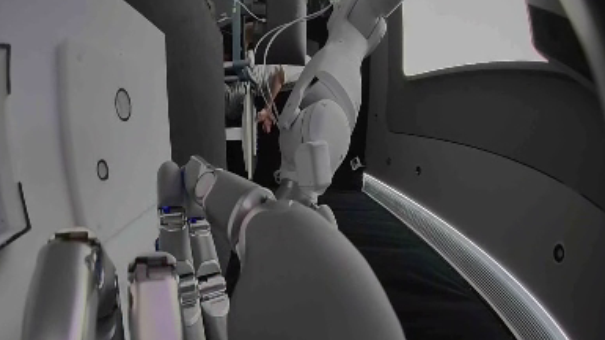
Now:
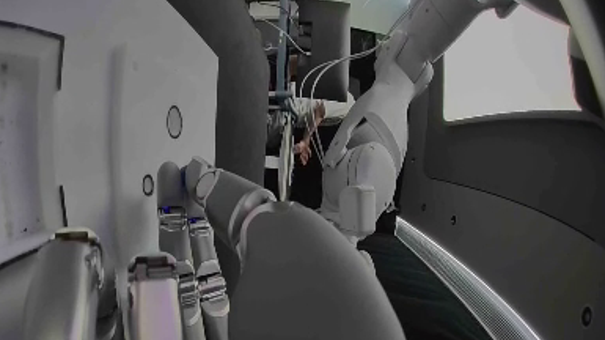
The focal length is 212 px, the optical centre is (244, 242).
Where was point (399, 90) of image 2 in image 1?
[352, 47]
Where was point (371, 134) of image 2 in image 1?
[323, 92]
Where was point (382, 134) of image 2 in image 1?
[335, 91]
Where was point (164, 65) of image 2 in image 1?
[108, 51]
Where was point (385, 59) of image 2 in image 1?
[337, 17]
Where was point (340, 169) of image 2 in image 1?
[294, 129]
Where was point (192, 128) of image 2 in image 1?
[142, 108]
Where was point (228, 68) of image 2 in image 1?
[176, 43]
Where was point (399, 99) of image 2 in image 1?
[352, 56]
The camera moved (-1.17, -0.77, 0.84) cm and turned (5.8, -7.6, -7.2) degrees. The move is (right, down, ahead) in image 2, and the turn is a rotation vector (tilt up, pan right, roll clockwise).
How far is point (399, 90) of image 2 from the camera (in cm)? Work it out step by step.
Same point in image 1: (352, 47)
Lens distortion: too large to triangulate
Depth by eye ≈ 28.5 cm
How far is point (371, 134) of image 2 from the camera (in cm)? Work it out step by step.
Same point in image 1: (323, 92)
Lens distortion: too large to triangulate
Depth by eye ≈ 26.0 cm
